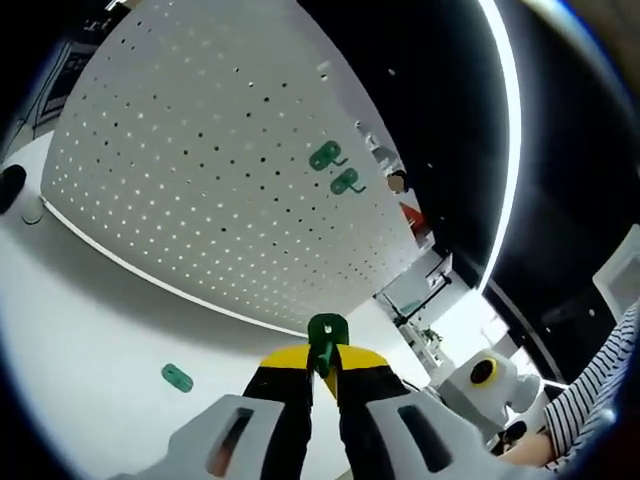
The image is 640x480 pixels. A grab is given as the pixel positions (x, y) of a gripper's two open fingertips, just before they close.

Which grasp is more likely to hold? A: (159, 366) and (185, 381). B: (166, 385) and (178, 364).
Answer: B

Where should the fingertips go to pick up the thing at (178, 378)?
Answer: [[171, 392], [184, 367]]

